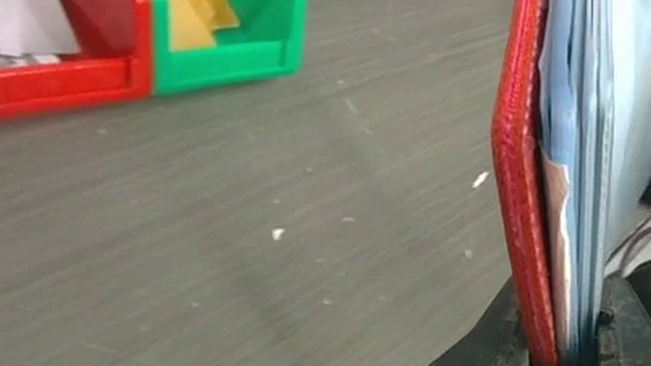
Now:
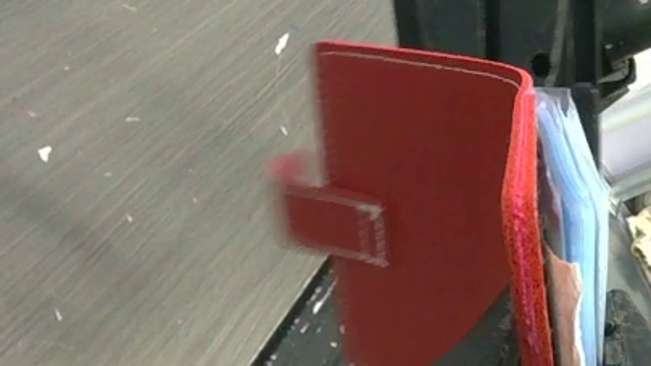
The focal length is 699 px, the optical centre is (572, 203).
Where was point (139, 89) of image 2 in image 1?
[359, 196]
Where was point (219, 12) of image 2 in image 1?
[435, 145]
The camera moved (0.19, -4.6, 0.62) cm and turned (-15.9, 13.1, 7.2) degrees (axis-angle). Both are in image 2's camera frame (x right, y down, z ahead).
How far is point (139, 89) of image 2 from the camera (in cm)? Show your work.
Same point in image 1: (359, 196)
Lens distortion: small
Corrected for the turn = (359, 196) rotated by (15.9, -13.1, -7.2) degrees = (142, 27)
Parallax in y = 27 − 89 = -62 px
Pixels from centre = 27 − 203 = -176 px
Depth = (focal length × move down − pixels from centre × move ahead) ÷ parallax = (699 × (-4.6) − (-176) × 0.62) ÷ (-62) = (-3215.4 − (-109.12)) ÷ (-62) = -3106.28 ÷ (-62) = 50.1 cm
